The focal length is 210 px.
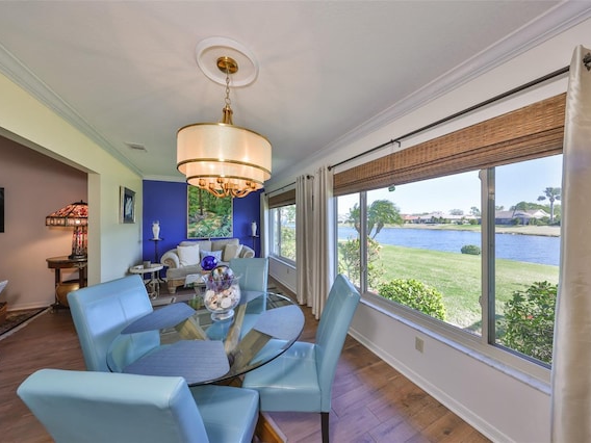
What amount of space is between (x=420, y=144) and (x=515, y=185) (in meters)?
0.66

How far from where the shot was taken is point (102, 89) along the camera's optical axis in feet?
5.34

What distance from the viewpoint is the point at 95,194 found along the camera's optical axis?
2.62 meters

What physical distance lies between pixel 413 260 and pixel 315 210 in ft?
4.48

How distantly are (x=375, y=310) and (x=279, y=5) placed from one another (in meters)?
2.45

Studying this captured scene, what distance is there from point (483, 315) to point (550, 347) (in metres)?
0.31

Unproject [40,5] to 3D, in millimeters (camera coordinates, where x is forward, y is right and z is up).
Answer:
(996, -1192, 1007)

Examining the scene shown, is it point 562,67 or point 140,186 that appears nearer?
point 562,67

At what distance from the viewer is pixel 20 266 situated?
10.0 ft

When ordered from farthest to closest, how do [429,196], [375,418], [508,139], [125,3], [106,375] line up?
1. [429,196]
2. [375,418]
3. [508,139]
4. [125,3]
5. [106,375]

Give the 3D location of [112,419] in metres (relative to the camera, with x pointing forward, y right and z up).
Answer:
(0.54, -0.46, -0.50)

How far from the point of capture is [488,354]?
1421 millimetres

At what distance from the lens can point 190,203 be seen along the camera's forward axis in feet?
16.4

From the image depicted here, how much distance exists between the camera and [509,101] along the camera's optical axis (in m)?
1.26

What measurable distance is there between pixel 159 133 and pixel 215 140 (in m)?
1.67

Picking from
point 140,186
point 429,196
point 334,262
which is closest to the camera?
point 429,196

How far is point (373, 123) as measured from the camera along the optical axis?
2.10m

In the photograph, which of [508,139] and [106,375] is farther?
[508,139]

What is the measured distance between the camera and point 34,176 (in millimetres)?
3065

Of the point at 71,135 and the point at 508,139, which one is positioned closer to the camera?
the point at 508,139

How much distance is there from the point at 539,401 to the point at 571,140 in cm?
135

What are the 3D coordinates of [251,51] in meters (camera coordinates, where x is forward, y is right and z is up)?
(1.25, -0.26, 0.99)

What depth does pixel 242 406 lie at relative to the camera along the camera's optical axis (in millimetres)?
1043
